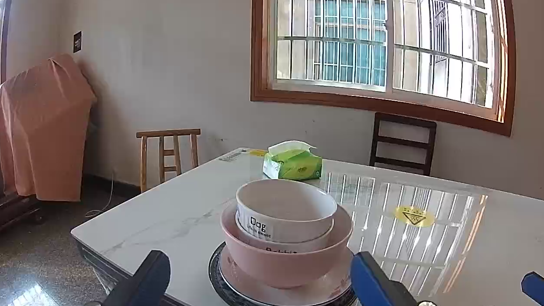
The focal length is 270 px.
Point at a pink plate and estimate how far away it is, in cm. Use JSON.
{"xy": [312, 294], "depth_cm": 28.1}
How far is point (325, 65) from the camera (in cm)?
146.4
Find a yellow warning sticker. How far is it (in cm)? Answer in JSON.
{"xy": [414, 216], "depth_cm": 50.1}
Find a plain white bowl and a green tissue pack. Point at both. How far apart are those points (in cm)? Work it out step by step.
Plain white bowl: at (279, 199), depth ≈ 33.4 cm
Green tissue pack: at (291, 161), depth ≈ 67.1 cm
Difference across the image ≈ 8.8 cm
Depth difference = 67.1 − 33.4 = 33.7 cm
Distance = √(difference across the image² + depth difference²) = √(8.8² + 33.7²) = 34.8 cm
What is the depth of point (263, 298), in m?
0.269
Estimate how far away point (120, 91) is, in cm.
183.2
